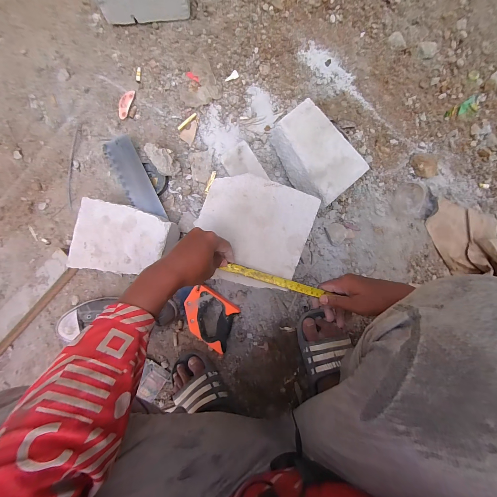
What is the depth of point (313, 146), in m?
0.50
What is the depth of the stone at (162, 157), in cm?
56.9
